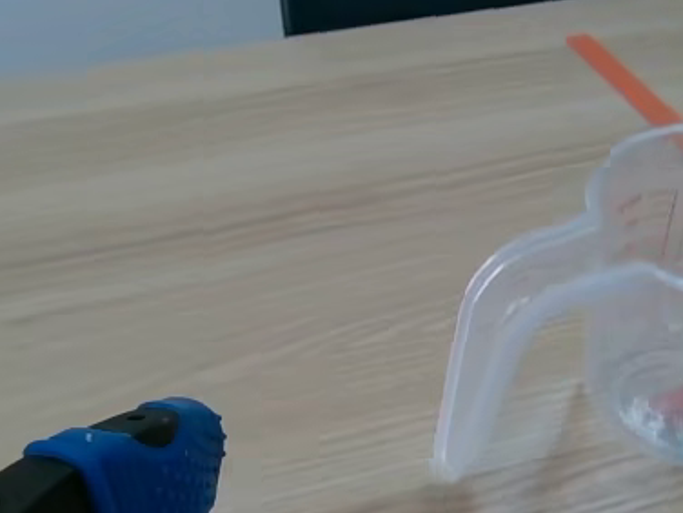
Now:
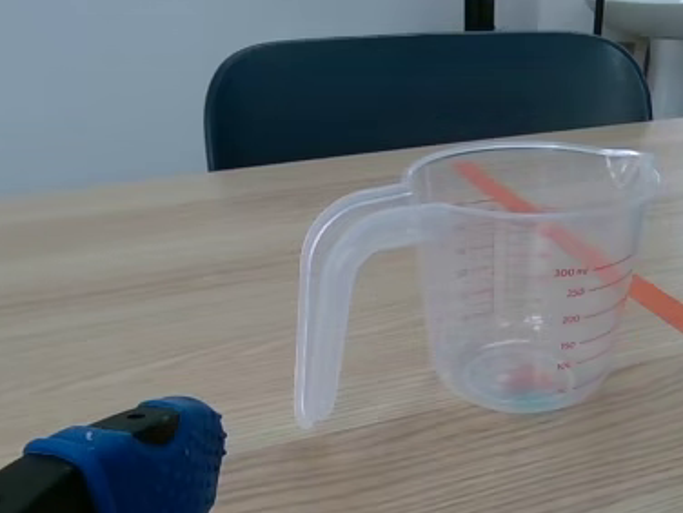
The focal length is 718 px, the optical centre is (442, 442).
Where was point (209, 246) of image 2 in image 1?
[304, 165]
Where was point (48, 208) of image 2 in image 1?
[113, 93]
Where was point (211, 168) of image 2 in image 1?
[288, 29]
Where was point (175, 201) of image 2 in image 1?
[256, 87]
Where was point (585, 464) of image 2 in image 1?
out of view
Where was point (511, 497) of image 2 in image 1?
out of view
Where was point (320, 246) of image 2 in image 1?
[486, 297]
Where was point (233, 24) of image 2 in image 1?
out of view
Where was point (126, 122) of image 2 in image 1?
out of view
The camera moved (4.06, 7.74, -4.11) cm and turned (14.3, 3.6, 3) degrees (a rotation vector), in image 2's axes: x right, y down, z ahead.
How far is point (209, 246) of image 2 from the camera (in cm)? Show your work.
In image 1: (304, 165)
Lens distortion: small
With the camera's turn undone = (304, 165) rotated by (-14.3, -3.6, -3) degrees = (257, 362)
Parallax in y = 362 − 246 = 116 px
Pixels from centre = 362 − 442 = -80 px
Depth = (focal length × move down − pixels from centre × move ahead) / parallax = (718 × 7.74 − (-80) × (-4.11)) / 116 = (5557.32 − 328.8) / 116 = 5228.52 / 116 = 45.1 cm
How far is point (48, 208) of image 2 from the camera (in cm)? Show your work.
In image 1: (113, 93)
Lens distortion: small
With the camera's turn undone = (113, 93) rotated by (-14.3, -3.6, -3) degrees = (74, 305)
Parallax in y = 305 − 208 = 97 px
Pixels from centre = 305 − 442 = -137 px
Depth = (focal length × move down − pixels from centre × move ahead) / parallax = (718 × 7.74 − (-137) × (-4.11)) / 97 = (5557.32 − 563.07) / 97 = 4994.25 / 97 = 51.5 cm
